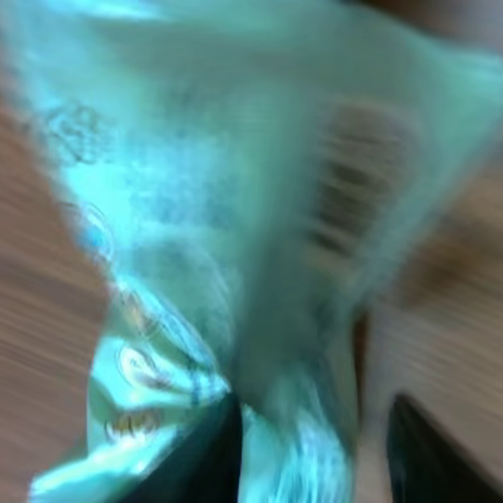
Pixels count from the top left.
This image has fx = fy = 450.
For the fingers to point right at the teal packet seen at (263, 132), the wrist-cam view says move up.
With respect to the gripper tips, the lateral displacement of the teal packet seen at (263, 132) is 1.0 centimeters left.
